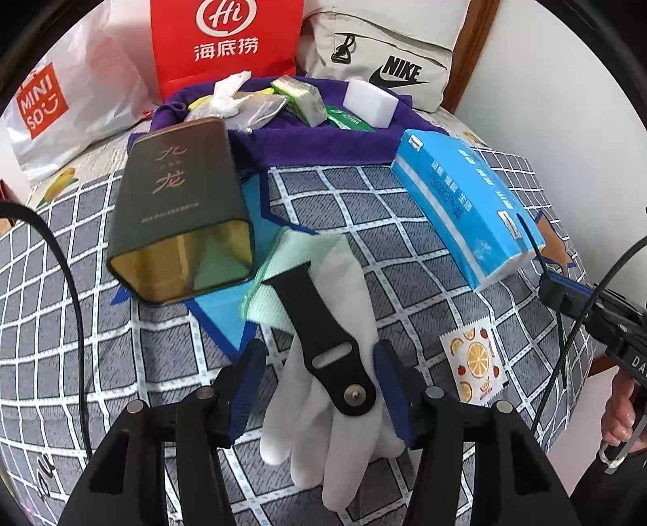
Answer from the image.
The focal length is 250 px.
The estimated depth of the white glove @ (344, 425) from the camera is 104 mm.
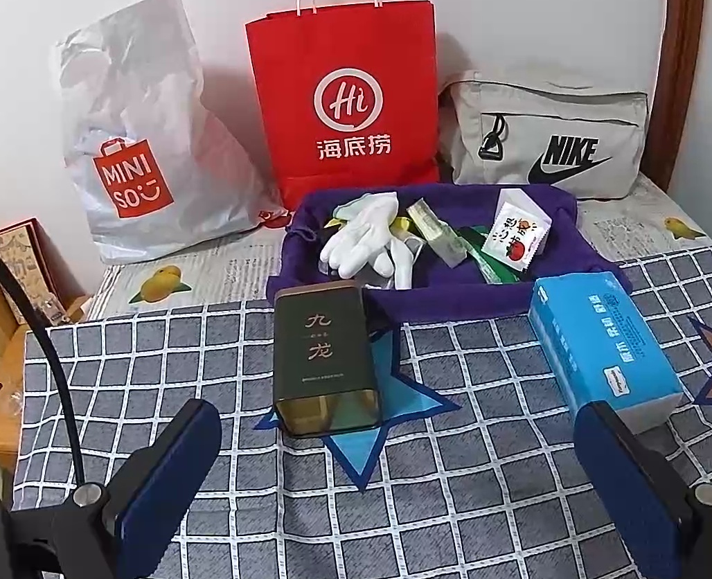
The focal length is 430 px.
The estimated depth of the bench @ (404, 563) from the camera is 254 mm.
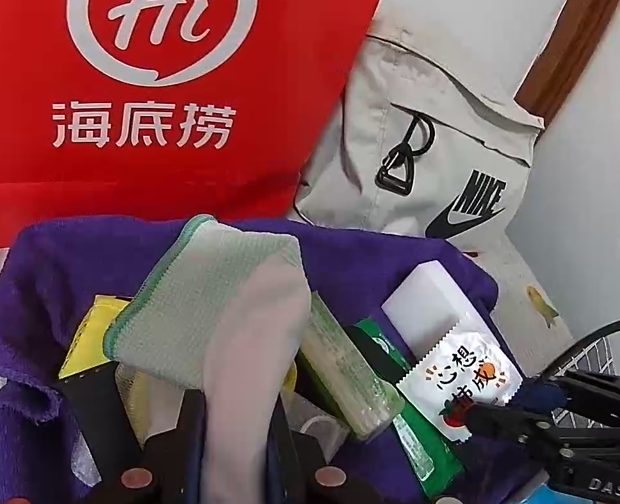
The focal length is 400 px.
The estimated depth of the white glove @ (243, 370) from the camera is 105 mm.
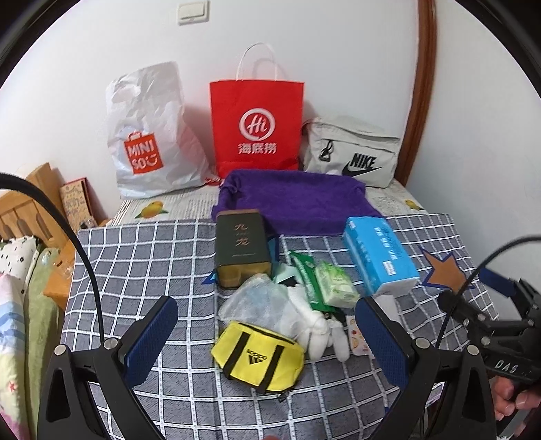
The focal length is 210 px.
The estimated depth of the white Miniso bag @ (146, 135) from the camera is 375 mm.
